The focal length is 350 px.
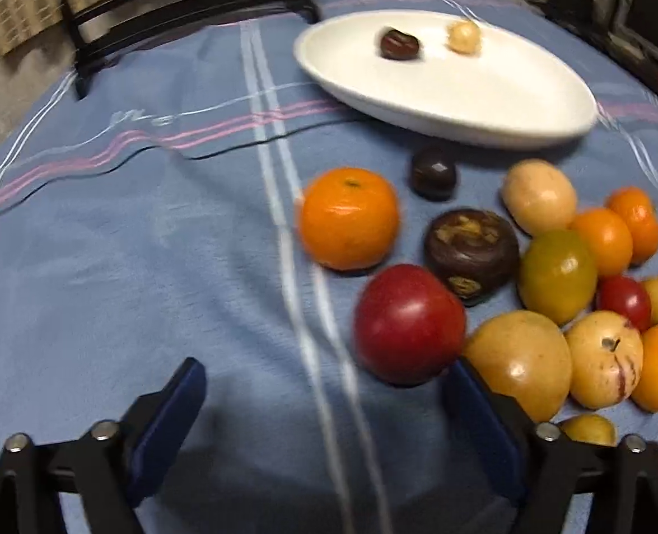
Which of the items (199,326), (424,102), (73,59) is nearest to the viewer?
(199,326)

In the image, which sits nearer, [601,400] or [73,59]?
[601,400]

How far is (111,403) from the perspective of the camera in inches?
4.81

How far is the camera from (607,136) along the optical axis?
21.4cm

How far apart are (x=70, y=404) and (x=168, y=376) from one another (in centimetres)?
5.9

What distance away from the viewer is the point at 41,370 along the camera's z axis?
12.9 centimetres

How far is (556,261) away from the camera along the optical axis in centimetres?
11.9

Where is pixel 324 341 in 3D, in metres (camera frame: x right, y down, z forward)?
(-0.002, 0.029, 0.135)

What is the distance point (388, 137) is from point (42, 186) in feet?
0.91

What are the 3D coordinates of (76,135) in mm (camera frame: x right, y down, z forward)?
(-254, -133, 259)

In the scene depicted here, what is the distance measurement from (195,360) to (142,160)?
0.16 m

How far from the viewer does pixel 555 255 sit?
12.0 centimetres

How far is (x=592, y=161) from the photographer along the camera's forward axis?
0.643 ft

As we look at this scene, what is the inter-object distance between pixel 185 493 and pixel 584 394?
0.518 ft

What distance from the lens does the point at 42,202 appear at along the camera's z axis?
0.643 feet

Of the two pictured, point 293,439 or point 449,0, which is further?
point 449,0

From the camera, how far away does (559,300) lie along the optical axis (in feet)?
0.39

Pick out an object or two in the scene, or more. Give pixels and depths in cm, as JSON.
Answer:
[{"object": "red apple", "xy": [410, 323], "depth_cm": 10.5}]
